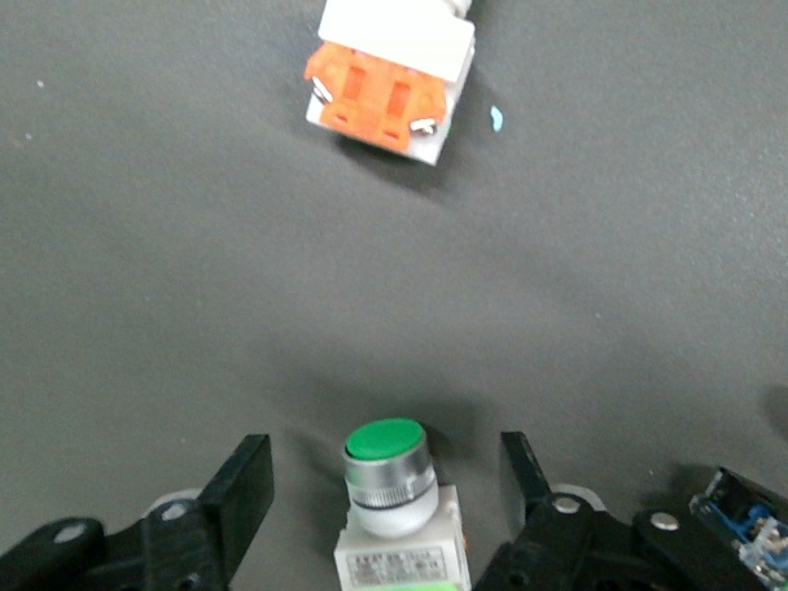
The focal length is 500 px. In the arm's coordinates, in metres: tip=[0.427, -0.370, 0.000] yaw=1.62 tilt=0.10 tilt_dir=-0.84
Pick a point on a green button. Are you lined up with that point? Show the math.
Green button: pixel (393, 500)
Spot straight below the gripper: (387, 475)
Error right in the picture ≈ 0.004 m
Error up in the picture ≈ 0.000 m
Picture right, in the arm's axes = (cos(yaw), sin(yaw)) = (cos(1.62), sin(1.62)) = (-0.049, 0.999)
Picture up, in the arm's axes = (-sin(yaw), cos(yaw)) = (-0.999, -0.049)
Move = error right × picture right + error up × picture up = 0.004 × (-0.049, 0.999) + 0.000 × (-0.999, -0.049) = (0.000, 0.004) m
Goal = tip + move = (0.427, -0.370) + (0.000, 0.004) = (0.427, -0.366) m
Length of the move = √(0.000² + 0.004²) = 0.004 m
Lined up (within 0.02 m)? 0.004 < 0.02, so yes
